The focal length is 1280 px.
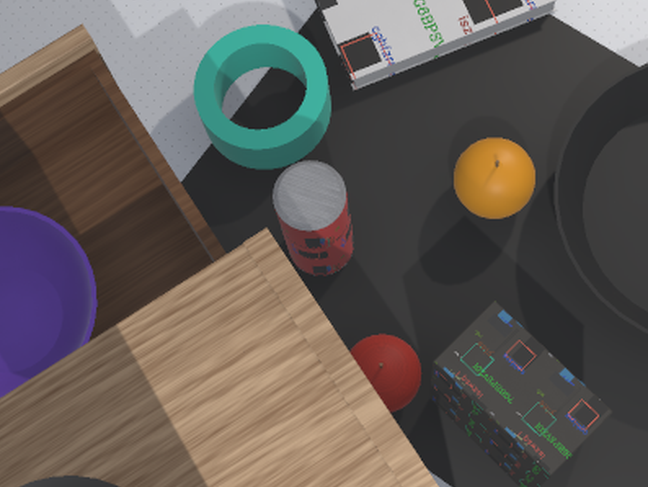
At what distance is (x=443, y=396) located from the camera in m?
0.938

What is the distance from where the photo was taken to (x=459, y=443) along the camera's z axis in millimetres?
989

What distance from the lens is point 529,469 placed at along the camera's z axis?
34.57 inches

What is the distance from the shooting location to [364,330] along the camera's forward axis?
1.018 meters

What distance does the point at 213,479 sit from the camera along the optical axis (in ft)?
2.224

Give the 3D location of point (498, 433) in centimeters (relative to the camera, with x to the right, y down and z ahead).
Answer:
(11.7, 12.8, 86.7)

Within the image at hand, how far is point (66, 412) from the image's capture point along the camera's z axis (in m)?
0.693

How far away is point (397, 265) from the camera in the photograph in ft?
3.384

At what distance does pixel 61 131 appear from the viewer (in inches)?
32.97

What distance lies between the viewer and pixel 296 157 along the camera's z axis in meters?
1.054
